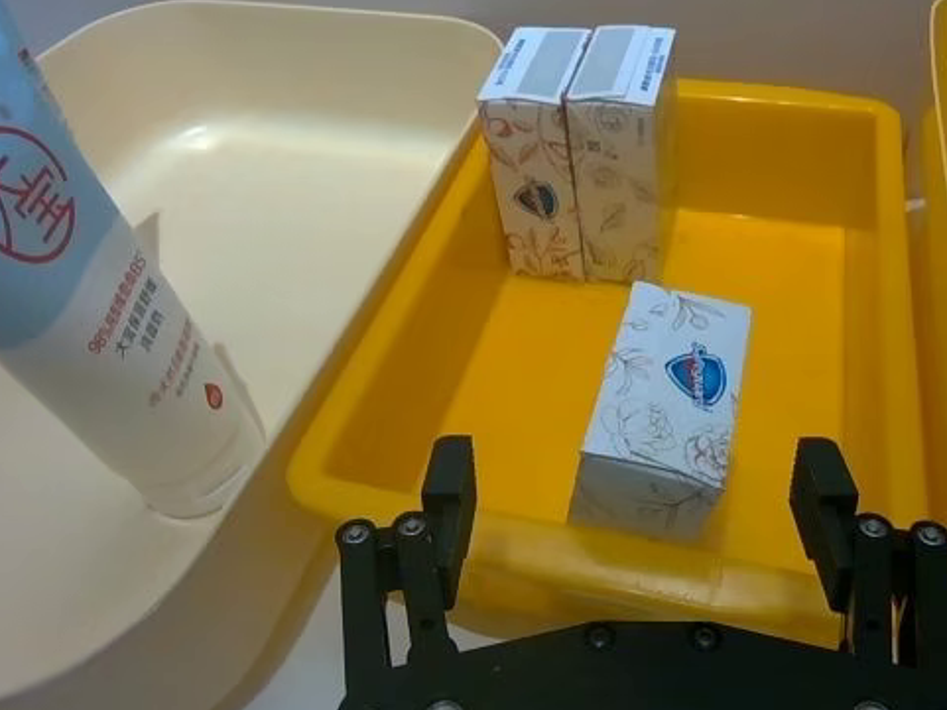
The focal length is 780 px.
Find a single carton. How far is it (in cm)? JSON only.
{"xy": [668, 404], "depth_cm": 19.4}
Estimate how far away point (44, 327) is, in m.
0.213
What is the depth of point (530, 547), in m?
0.206
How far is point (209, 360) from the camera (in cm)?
28.0
